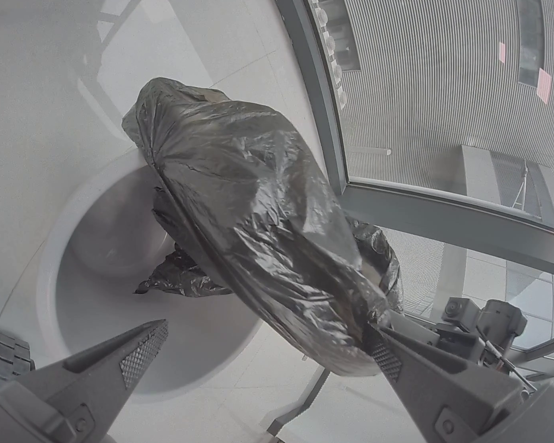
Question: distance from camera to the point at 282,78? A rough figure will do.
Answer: 0.50 meters

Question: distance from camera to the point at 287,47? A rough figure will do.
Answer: 0.49 meters

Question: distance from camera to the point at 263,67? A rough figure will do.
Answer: 0.44 meters

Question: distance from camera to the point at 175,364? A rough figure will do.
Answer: 0.17 meters

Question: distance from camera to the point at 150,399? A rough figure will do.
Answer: 0.11 meters

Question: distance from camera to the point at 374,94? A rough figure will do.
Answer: 0.58 meters

